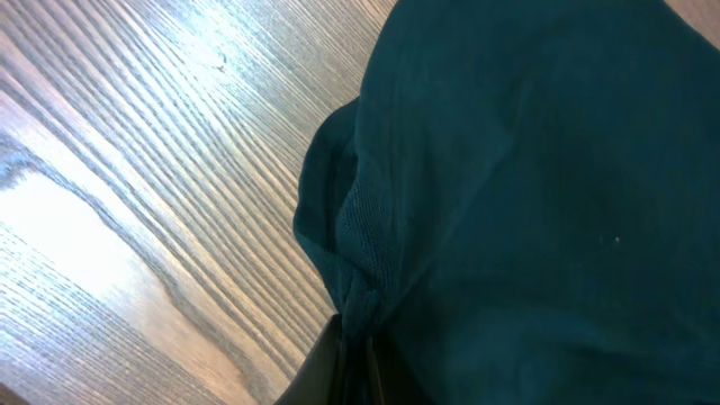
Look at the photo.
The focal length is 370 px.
Prompt: Range to the point at <231, 34> (inches)? Round it.
Response: 10

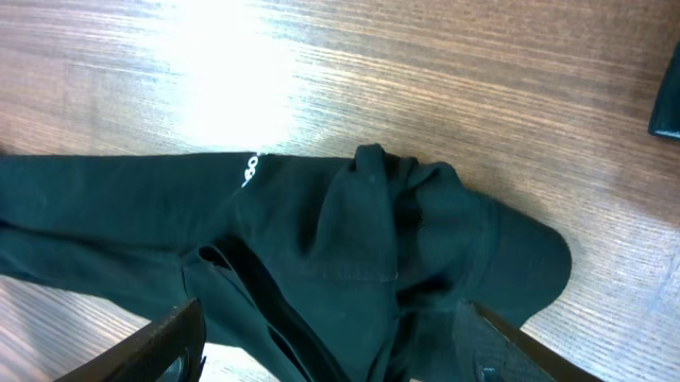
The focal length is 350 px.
Prompt: Range to the point at <157, 337> (inches)? Round it.
Response: 3

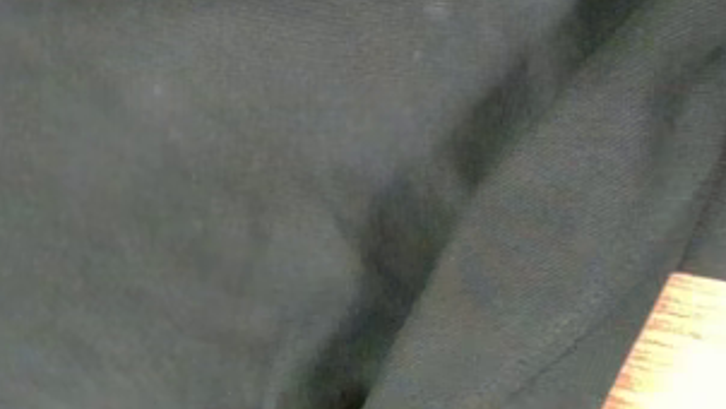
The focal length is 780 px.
Prompt: Range to the point at <590, 354> (inches)? Round it.
Response: 8

